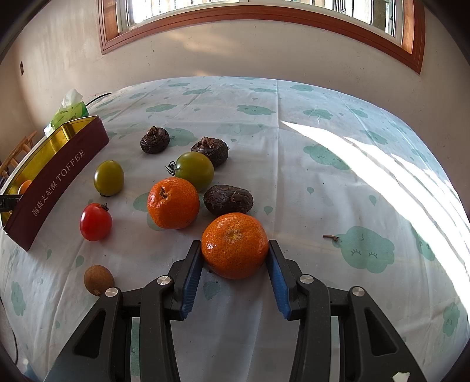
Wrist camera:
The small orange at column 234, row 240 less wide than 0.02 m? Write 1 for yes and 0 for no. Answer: 0
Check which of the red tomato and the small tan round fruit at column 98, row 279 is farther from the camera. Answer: red tomato
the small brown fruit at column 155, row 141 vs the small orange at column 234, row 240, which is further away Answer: small brown fruit
